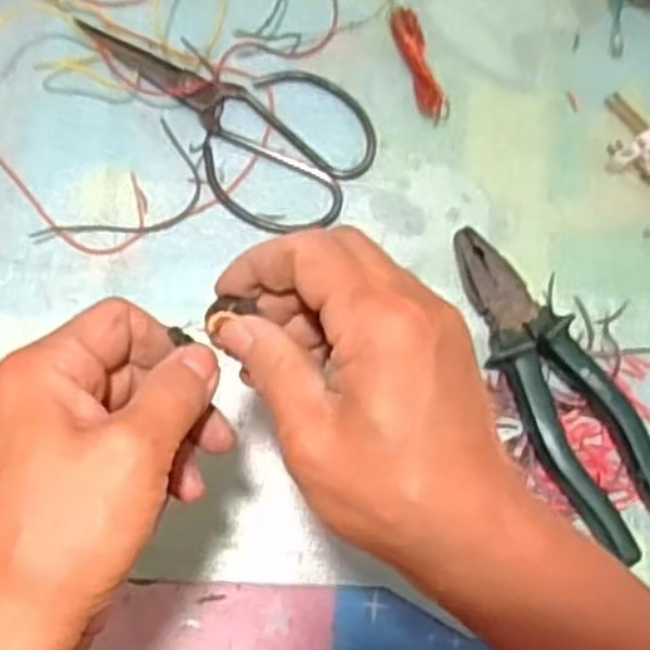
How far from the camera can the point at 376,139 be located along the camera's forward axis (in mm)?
536

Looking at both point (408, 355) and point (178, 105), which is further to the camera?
point (178, 105)

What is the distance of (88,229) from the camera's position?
0.512 m

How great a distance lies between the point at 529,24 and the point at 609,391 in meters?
0.240

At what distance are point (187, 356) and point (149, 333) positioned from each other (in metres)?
0.016

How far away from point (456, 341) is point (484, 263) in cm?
22.6

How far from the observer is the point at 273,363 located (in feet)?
0.969

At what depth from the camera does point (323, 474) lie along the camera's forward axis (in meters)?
0.274

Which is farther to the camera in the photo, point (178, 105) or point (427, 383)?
point (178, 105)

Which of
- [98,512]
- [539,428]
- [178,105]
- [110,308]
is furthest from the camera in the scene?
[178,105]

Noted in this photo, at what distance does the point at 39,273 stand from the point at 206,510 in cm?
17.1

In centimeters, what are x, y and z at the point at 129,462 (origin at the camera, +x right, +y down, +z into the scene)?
(-5.8, 4.1, 25.9)

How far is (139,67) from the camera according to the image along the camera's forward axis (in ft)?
1.758

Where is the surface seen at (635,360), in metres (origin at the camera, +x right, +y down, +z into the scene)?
(0.174, 0.020, 0.506)

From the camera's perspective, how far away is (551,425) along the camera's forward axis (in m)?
0.478

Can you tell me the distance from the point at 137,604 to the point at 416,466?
257 millimetres

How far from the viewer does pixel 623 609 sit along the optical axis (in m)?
0.271

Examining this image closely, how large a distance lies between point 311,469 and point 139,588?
23.0cm

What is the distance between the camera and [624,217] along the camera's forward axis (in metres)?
0.534

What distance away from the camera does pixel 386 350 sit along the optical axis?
0.269 metres

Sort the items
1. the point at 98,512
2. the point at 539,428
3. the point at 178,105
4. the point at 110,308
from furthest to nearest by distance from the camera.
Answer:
the point at 178,105 > the point at 539,428 > the point at 110,308 > the point at 98,512

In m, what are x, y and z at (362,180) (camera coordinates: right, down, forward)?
(0.022, -0.086, 0.529)
